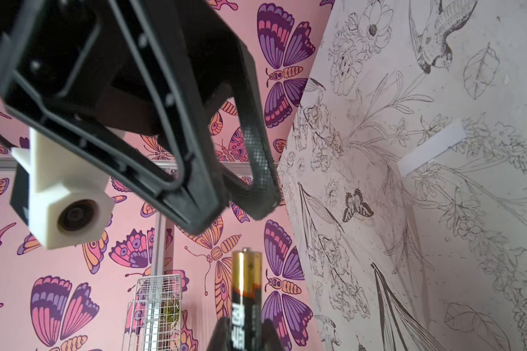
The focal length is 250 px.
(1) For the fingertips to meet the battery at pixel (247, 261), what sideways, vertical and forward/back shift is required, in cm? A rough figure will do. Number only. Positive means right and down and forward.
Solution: (0, -4, 0)
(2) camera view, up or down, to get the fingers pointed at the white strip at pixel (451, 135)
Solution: up
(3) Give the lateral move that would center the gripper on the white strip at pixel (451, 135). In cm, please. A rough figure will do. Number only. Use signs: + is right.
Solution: 24
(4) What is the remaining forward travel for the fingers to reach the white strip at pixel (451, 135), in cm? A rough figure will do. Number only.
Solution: 22
